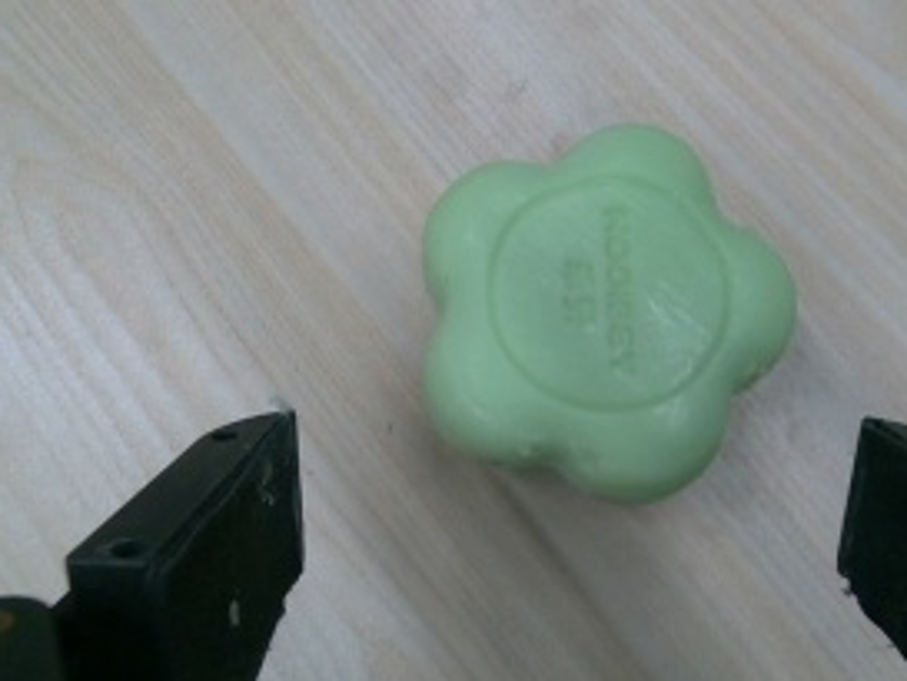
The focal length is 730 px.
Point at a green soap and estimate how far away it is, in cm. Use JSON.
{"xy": [616, 300], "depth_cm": 11.5}
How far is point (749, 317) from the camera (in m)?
0.117
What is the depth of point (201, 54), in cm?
15.5
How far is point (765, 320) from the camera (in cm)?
11.8
